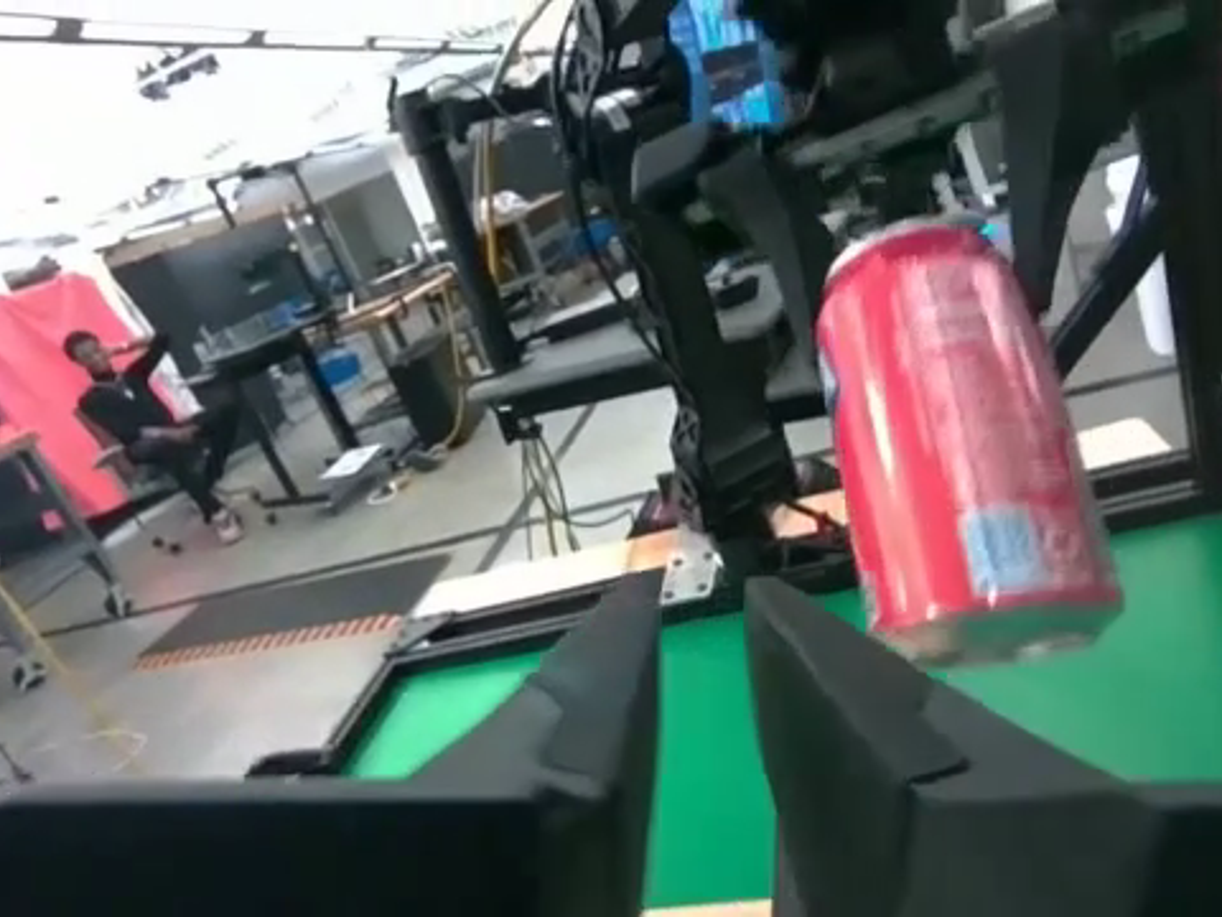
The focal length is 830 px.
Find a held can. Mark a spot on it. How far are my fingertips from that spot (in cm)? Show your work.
Where the fingertips would meet: at (705, 610), depth ≈ 11.0 cm
Held can: at (966, 436), depth ≈ 21.1 cm
Ahead = object depth - fingertip depth = 21.1 - 11.0 = 10.1 cm
Right of the fingertips ≈ 7.6 cm
Down from the fingertips ≈ -2.7 cm
Straight-line distance = sqrt(ahead^2 + right^2 + down^2) = sqrt(10.1^2 + 7.6^2 + (-2.7)^2) = 12.9 cm
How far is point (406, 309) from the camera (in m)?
4.81
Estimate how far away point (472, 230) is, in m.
1.15
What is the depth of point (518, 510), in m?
3.48
